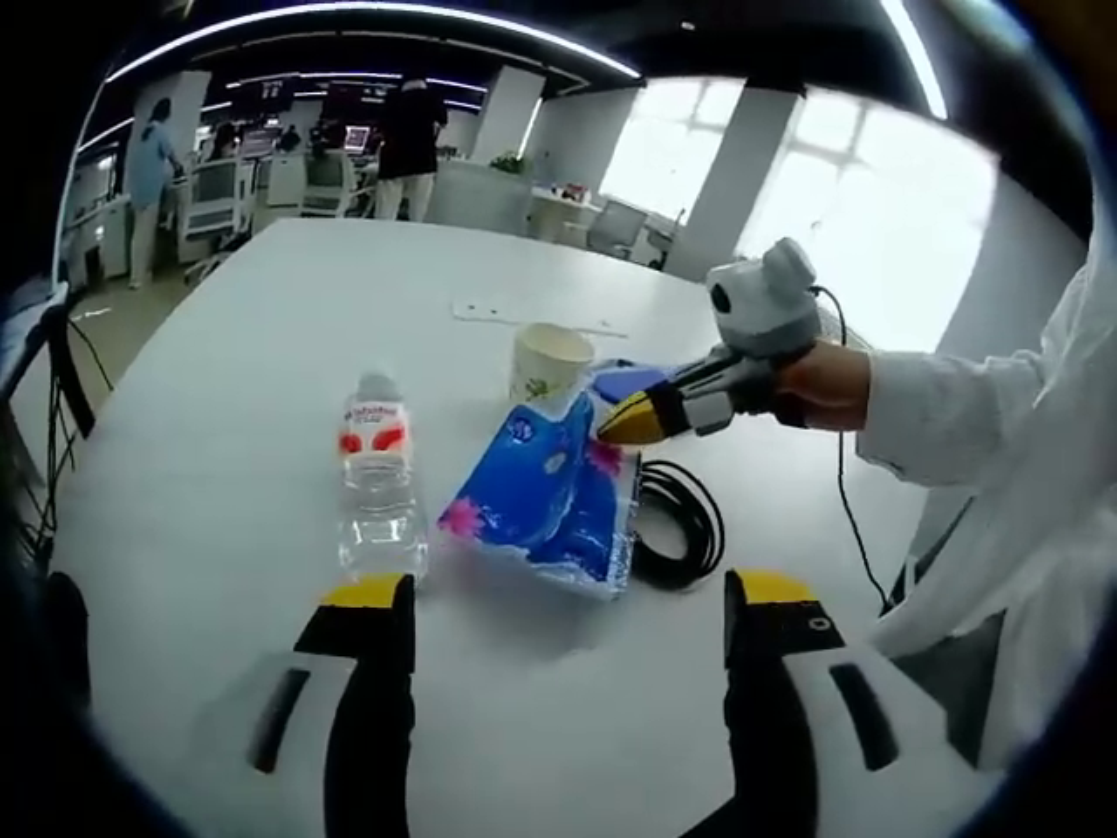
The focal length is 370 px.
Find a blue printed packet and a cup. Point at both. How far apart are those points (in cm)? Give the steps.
Blue printed packet: pixel (545, 501), depth: about 20.8 cm
Cup: pixel (545, 376), depth: about 30.5 cm
Offset in the image plane: about 8.3 cm
Depth offset = 30.5 - 20.8 = 9.7 cm
Straight-line distance = sqrt(offset in the image plane^2 + depth offset^2) = sqrt(8.3^2 + 9.7^2) = 12.8 cm
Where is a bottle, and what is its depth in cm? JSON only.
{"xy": [381, 540], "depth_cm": 17.4}
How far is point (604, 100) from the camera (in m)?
3.783
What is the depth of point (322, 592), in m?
0.161
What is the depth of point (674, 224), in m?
3.044
